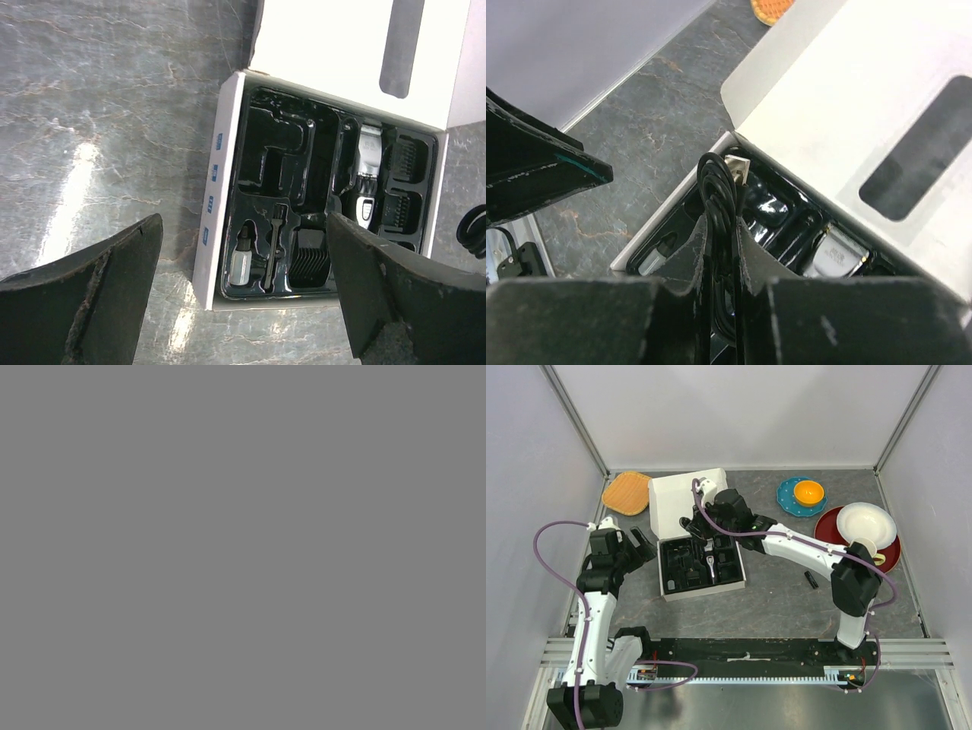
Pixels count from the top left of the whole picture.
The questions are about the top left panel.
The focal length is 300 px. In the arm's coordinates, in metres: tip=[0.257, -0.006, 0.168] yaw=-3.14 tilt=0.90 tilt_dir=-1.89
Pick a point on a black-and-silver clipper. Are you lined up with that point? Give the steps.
Black-and-silver clipper: at (367, 179)
Spot straight below the gripper: (185, 196)
Offset right in the picture ≈ 0.189 m
Offset up in the picture ≈ 0.016 m
Picture right, in the arm's axes = (cos(yaw), sin(yaw)) = (cos(-3.14), sin(-3.14)) = (-1.000, -0.002)
Picture up, in the arm's axes = (-sin(yaw), cos(yaw)) = (0.002, -1.000)
Move = offset right * picture right + offset up * picture up = 0.189 * (-1.000, -0.002) + 0.016 * (0.002, -1.000) = (-0.189, -0.016) m
Goal = tip + move = (0.257, -0.006) + (-0.189, -0.016) = (0.068, -0.022) m
Length of the move = sqrt((-0.189)^2 + (-0.016)^2) = 0.190 m
Lined up (within 0.02 m)? 0.190 >= 0.02, so no
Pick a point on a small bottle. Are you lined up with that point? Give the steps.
Small bottle: at (242, 261)
Spot straight below the gripper: (185, 196)
Offset right in the picture ≈ 0.042 m
Offset up in the picture ≈ -0.057 m
Picture right, in the arm's axes = (cos(yaw), sin(yaw)) = (cos(-3.14), sin(-3.14)) = (-1.000, -0.002)
Picture up, in the arm's axes = (-sin(yaw), cos(yaw)) = (0.002, -1.000)
Move = offset right * picture right + offset up * picture up = 0.042 * (-1.000, -0.002) + (-0.057) * (0.002, -1.000) = (-0.042, 0.057) m
Goal = tip + move = (0.257, -0.006) + (-0.042, 0.057) = (0.215, 0.051) m
Length of the move = sqrt((-0.042)^2 + 0.057^2) = 0.071 m
Lined up (within 0.02 m)? 0.071 >= 0.02, so no
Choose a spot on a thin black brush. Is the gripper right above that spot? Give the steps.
Thin black brush: at (275, 242)
Spot straight below the gripper: (185, 196)
Offset right in the picture ≈ 0.075 m
Offset up in the picture ≈ -0.042 m
Picture right, in the arm's axes = (cos(yaw), sin(yaw)) = (cos(-3.14), sin(-3.14)) = (-1.000, -0.002)
Picture up, in the arm's axes = (-sin(yaw), cos(yaw)) = (0.002, -1.000)
Move = offset right * picture right + offset up * picture up = 0.075 * (-1.000, -0.002) + (-0.042) * (0.002, -1.000) = (-0.075, 0.042) m
Goal = tip + move = (0.257, -0.006) + (-0.075, 0.042) = (0.182, 0.036) m
Length of the move = sqrt((-0.075)^2 + 0.042^2) = 0.086 m
Lined up (within 0.02 m)? 0.086 >= 0.02, so no
